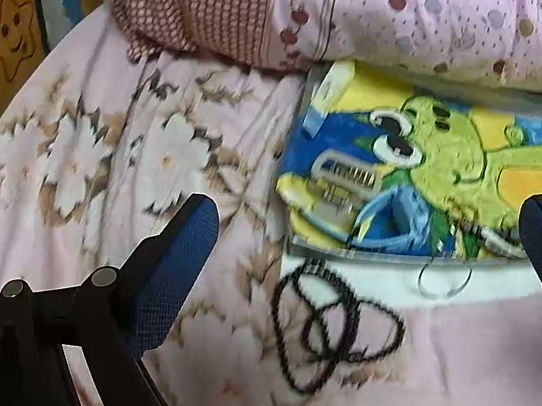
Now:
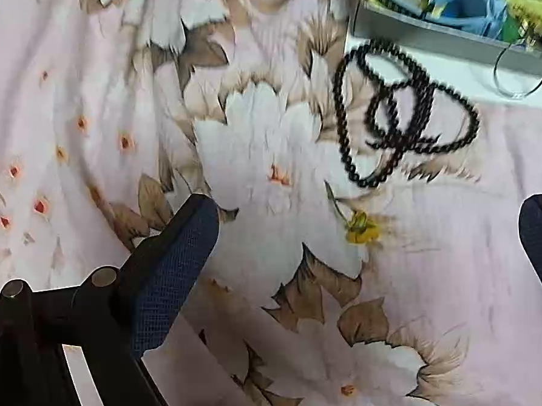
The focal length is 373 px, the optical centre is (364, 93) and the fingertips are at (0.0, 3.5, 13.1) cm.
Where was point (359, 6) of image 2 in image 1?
[291, 235]
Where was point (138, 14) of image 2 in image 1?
[95, 241]
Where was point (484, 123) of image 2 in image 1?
[409, 330]
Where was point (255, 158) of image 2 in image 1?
[210, 372]
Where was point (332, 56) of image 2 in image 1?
[270, 280]
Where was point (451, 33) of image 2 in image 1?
[375, 259]
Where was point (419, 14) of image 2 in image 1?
[345, 239]
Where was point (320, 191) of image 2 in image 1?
[266, 399]
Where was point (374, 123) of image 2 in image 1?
[308, 344]
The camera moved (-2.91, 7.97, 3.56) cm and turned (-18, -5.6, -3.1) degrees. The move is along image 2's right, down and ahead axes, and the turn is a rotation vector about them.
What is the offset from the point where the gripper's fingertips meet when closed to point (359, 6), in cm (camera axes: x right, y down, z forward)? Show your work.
In image 1: (291, 235)
Lens distortion: too large to triangulate
Depth by eye ≈ 24.8 cm
Right of the camera = (x - centre x) × depth / focal length = (359 - 364) × 24.8 / 373 = -0.3 cm
Down from the camera = (y - centre y) × depth / focal length = (6 - 93) × 24.8 / 373 = -5.8 cm
Offset = (right, down, depth) - fingertips = (-0.3, -5.8, 24.8) - (0.0, 3.5, 13.1) = (-0.3, -9.3, 11.7) cm
Between the fingers? no
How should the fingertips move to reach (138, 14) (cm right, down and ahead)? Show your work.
In image 1: (95, 241)
Lens distortion: too large to triangulate
Depth by eye ≈ 21.3 cm
Right of the camera ≈ -15.2 cm
Down from the camera ≈ -5.3 cm
Offset = (right, down, depth) - fingertips = (-15.2, -5.3, 21.3) - (0.0, 3.5, 13.1) = (-15.2, -8.8, 8.2) cm
Between the fingers? no
